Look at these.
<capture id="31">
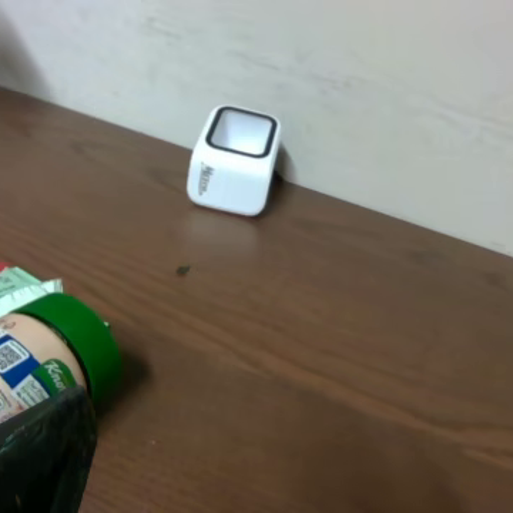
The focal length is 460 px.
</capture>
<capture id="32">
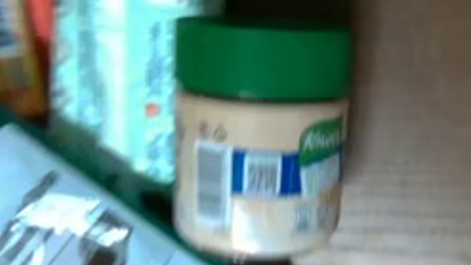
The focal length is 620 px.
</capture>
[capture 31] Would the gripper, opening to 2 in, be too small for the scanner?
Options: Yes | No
Yes

